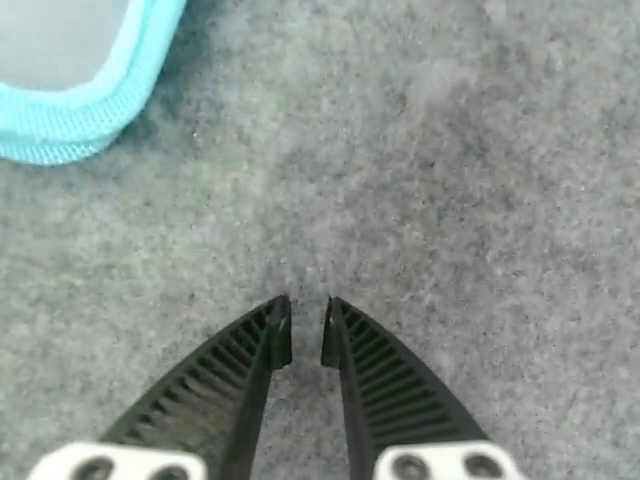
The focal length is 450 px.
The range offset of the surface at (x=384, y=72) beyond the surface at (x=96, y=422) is 2.2 cm.
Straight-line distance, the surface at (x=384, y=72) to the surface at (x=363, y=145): 2.5 cm.
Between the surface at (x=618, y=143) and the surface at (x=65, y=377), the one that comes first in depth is the surface at (x=65, y=377).
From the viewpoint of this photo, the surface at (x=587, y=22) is 16.1 cm away.
